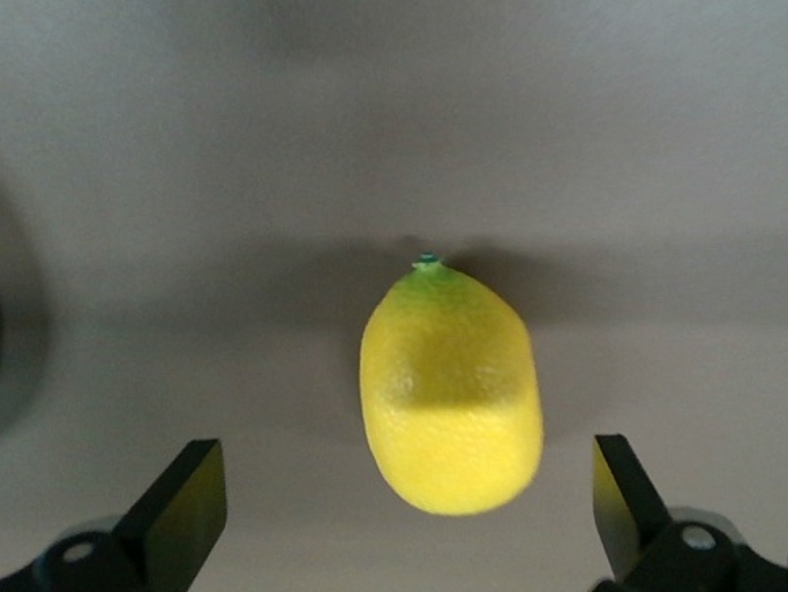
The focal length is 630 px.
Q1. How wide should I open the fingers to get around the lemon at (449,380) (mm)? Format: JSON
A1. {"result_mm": 55}

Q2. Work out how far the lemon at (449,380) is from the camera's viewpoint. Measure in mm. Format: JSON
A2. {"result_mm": 186}

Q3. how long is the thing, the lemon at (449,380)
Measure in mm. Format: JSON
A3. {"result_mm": 87}

